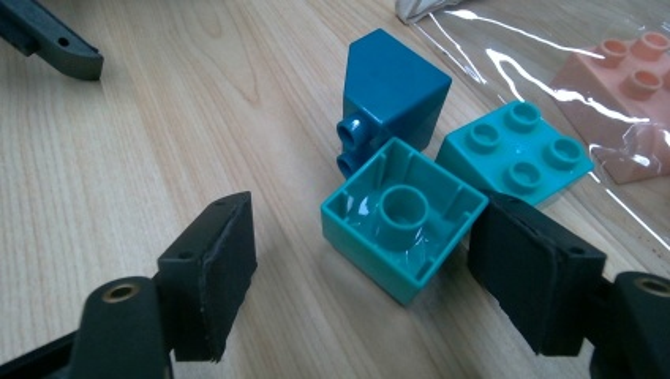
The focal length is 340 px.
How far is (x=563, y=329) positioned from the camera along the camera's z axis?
6.4cm

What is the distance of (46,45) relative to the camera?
12.2 cm

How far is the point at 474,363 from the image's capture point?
90 millimetres

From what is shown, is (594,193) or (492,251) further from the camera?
(594,193)

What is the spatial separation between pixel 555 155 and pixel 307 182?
7.6 centimetres

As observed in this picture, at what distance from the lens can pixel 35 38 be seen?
0.121m

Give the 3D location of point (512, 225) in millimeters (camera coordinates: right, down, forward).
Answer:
(37, 7, 72)

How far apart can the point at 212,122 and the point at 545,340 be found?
0.403ft

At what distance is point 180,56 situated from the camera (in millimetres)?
152

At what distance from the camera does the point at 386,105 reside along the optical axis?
0.310ft

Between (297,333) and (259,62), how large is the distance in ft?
0.370

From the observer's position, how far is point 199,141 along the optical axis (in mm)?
127

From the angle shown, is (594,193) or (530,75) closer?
(594,193)

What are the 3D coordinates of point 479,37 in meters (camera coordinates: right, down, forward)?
(0.066, -0.070, 0.157)

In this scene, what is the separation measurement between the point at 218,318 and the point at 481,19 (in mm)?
171

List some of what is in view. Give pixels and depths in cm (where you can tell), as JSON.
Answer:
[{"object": "darker blue brick", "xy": [395, 87], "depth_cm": 9.7}, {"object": "table", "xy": [119, 149], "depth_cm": 12.6}, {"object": "teal brick", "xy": [403, 217]}, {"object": "pink brick", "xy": [624, 75], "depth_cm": 11.6}, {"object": "clear plastic bag", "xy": [553, 54]}]

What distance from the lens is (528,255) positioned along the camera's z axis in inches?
2.66

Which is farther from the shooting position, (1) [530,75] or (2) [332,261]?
(1) [530,75]
